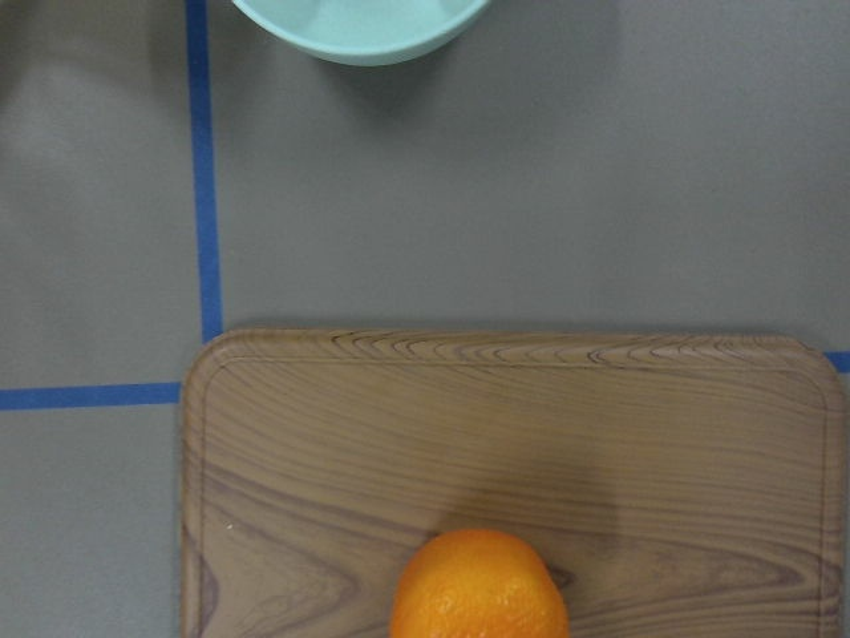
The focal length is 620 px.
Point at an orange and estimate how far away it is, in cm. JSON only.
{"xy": [476, 584], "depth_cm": 23.5}
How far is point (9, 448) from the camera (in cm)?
29.9
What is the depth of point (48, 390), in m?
0.298
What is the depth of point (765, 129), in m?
0.284
